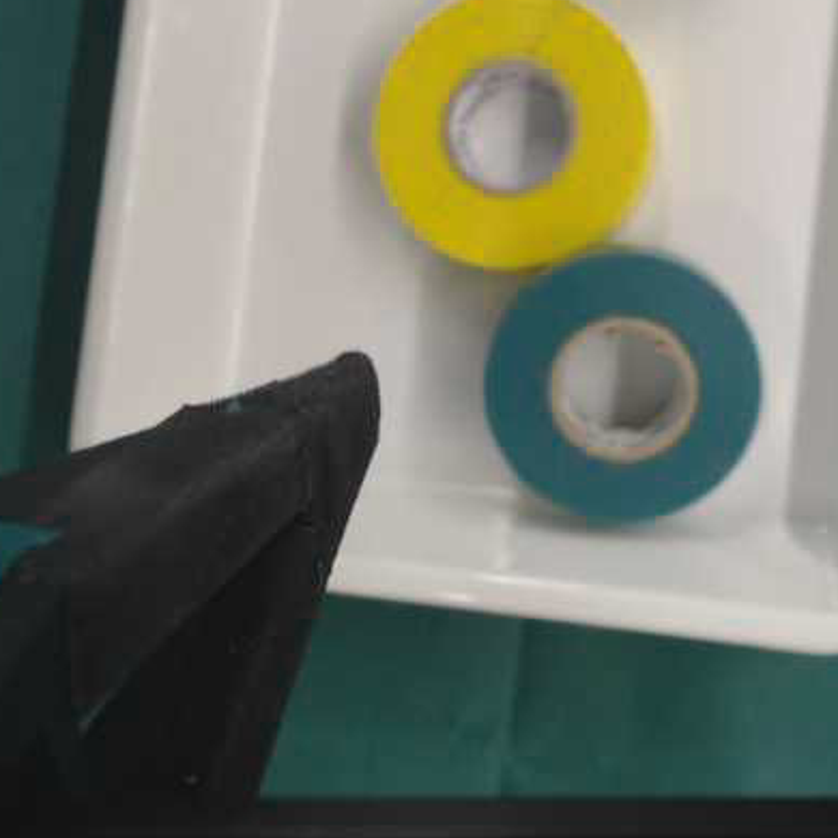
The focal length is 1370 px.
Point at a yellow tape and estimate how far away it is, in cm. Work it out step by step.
Location: (499, 26)
Edge pixels: (381, 172), (640, 85)
Span in the image = √((640 − 381)² + (172 − 85)²) = 273 px
Actual span ≈ 7.3 cm
Distance from the camera = focal length × actual span / span in the image = 1370 × 7.3 / 273 = 36.6 cm
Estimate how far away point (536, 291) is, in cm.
34.6
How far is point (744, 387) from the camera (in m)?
0.343
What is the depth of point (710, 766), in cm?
36.8
